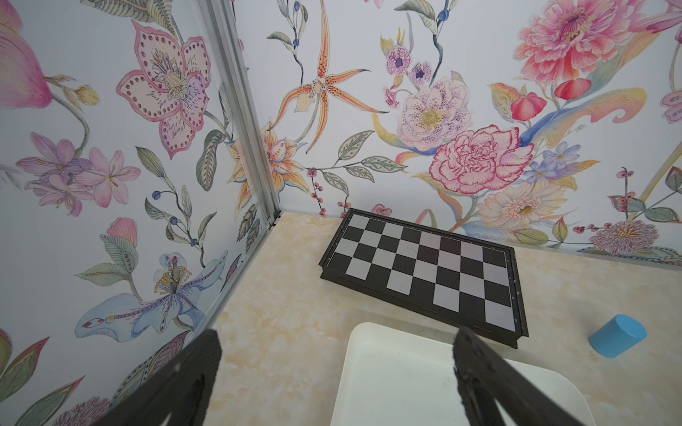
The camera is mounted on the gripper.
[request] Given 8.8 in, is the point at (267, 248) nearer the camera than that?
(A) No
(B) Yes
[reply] A
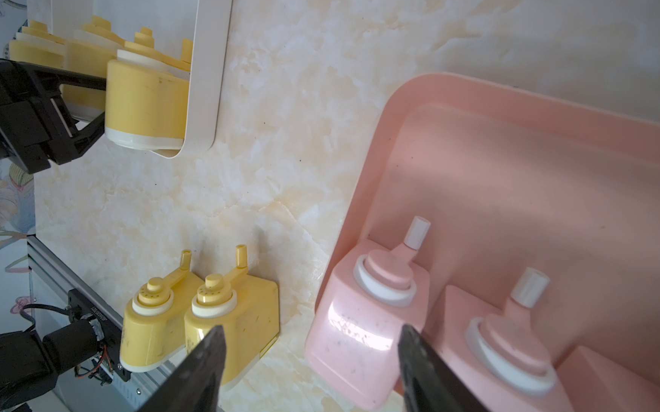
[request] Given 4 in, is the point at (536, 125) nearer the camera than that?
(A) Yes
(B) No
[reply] B
